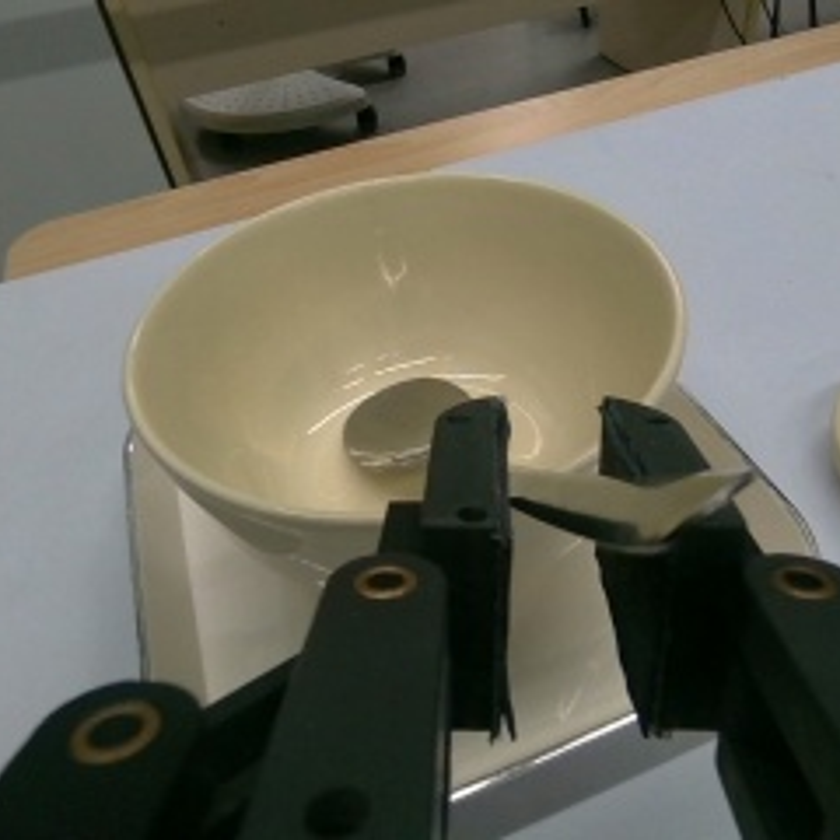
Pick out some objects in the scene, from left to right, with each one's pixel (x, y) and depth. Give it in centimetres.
beige plastic tray: [215, 614]; 19.0 cm
cream bowl: [243, 379]; 19.9 cm

